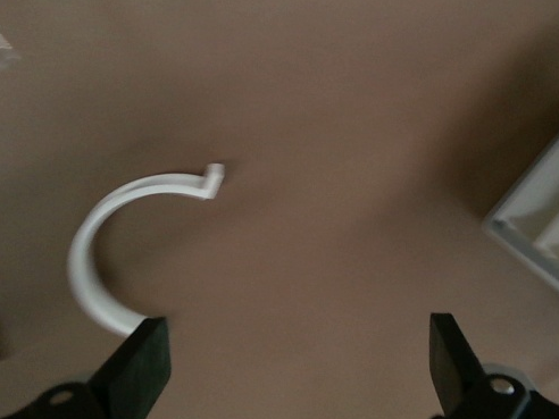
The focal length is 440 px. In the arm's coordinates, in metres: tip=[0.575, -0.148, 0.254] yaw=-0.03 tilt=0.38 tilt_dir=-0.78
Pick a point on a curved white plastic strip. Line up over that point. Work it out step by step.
Curved white plastic strip: at (97, 302)
Where the gripper would land: (237, 135)
Gap right in the image: about -0.139 m
Gap up in the image: about -0.135 m
Image right, in the arm's axes = (cos(yaw), sin(yaw)) = (cos(-0.03), sin(-0.03)) = (1.000, -0.030)
Image up, in the arm's axes = (-sin(yaw), cos(yaw)) = (0.030, 1.000)
Move = gap right * image right + gap up * image up = -0.139 * (1.000, -0.030) + (-0.135) * (0.030, 1.000) = (-0.143, -0.131) m
Target = tip + move = (0.575, -0.148) + (-0.143, -0.131) = (0.432, -0.279) m
Length of the move = sqrt((-0.143)^2 + (-0.131)^2) = 0.194 m
Lined up to begin with (within 0.02 m)? 0.194 >= 0.02, so no
